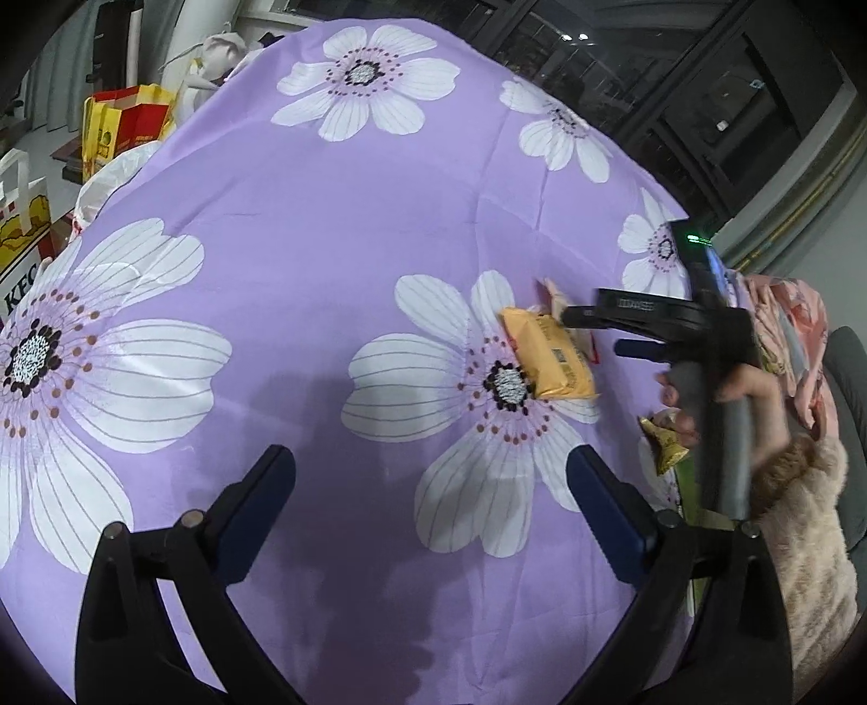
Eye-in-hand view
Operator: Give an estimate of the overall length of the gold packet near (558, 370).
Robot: 0.080 m.
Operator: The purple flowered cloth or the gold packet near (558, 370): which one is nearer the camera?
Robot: The purple flowered cloth.
